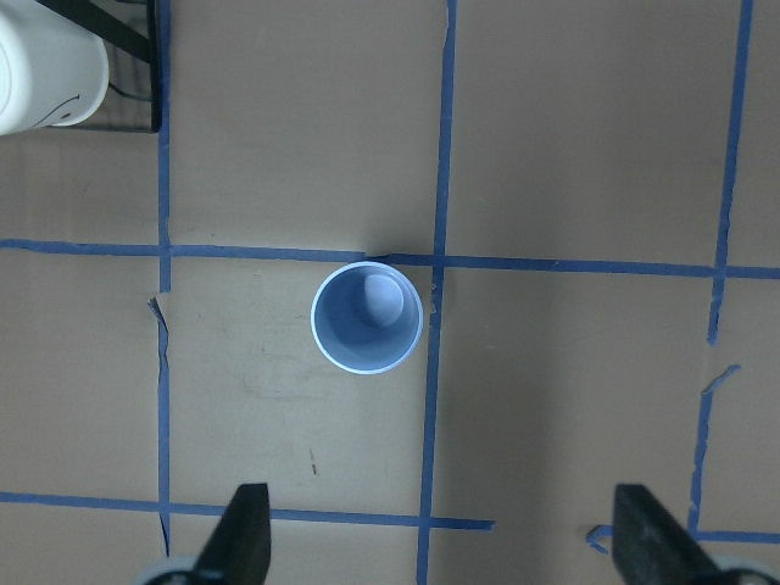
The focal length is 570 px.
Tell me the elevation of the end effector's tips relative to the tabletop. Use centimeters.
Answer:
about 34.0 cm
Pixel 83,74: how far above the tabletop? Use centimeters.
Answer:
about 9.8 cm
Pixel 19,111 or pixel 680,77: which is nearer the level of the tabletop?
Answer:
pixel 680,77
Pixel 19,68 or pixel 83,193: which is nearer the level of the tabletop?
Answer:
pixel 83,193
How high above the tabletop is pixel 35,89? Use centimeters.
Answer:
about 14.4 cm
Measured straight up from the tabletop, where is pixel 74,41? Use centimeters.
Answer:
about 10.8 cm
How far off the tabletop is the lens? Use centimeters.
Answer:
about 49.4 cm
